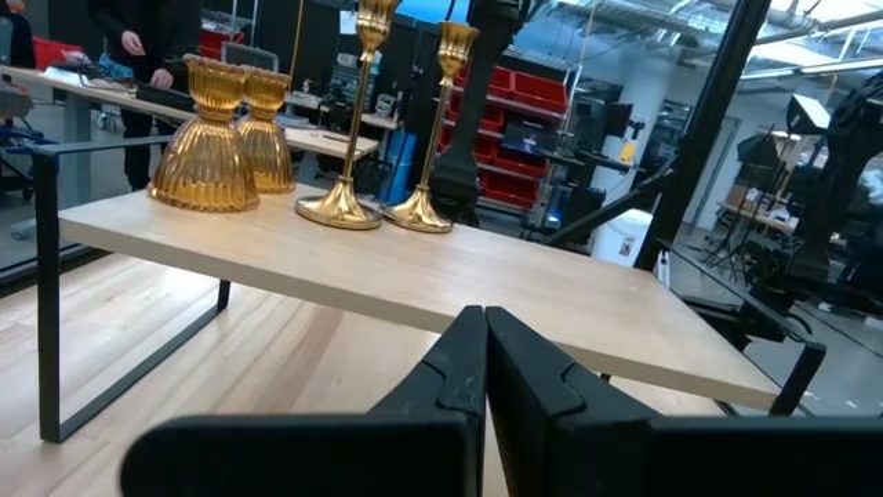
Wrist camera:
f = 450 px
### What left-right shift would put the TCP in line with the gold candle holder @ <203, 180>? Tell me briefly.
Roughly 168 mm to the left for the gold candle holder @ <203, 180>.

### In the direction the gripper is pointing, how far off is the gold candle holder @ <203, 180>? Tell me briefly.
About 189 mm along the axis.

